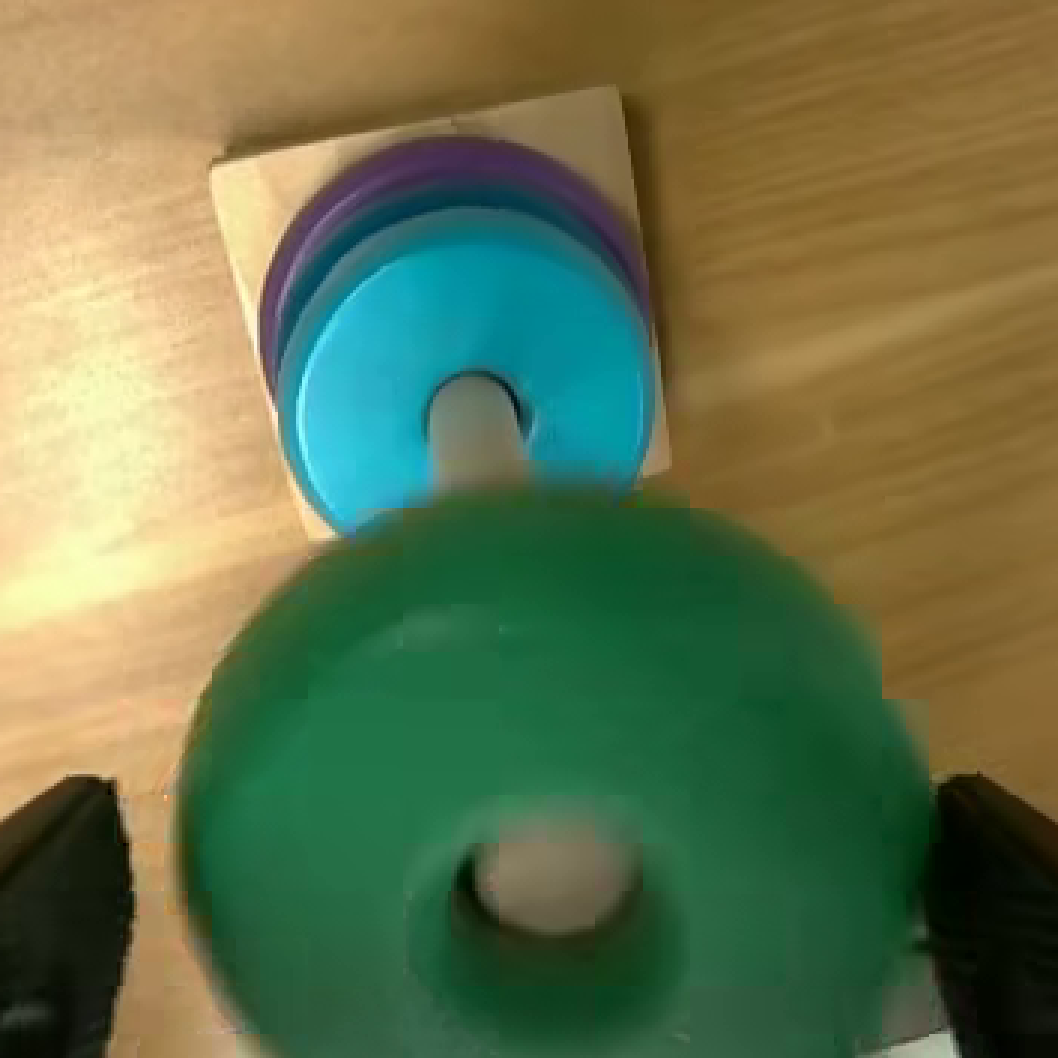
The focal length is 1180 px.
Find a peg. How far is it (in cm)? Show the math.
Position in the image: (473, 428)
Edges: (428, 436), (517, 422)
Apparent size = √((517 - 428)² + (436 - 422)²) = 90 px
Physical size ≈ 1.3 cm
Distance = focal length × physical size / apparent size = 1180 × 1.3 / 90 = 17.0 cm
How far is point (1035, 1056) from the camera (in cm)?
6.6
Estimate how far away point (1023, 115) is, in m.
0.26
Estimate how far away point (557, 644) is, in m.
0.08
